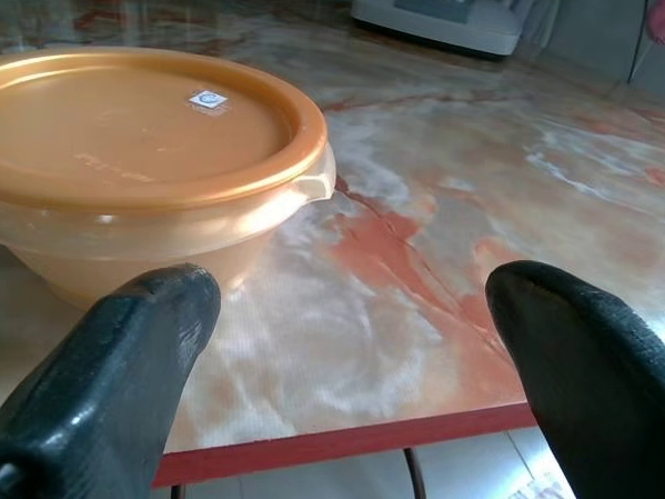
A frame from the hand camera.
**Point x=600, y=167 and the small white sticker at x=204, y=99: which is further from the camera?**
Point x=600, y=167

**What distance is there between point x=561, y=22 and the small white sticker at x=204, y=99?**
38.4 inches

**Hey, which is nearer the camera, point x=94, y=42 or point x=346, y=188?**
Point x=346, y=188

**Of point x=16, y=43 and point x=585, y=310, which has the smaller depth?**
Point x=585, y=310

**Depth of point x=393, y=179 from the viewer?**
10.7 inches

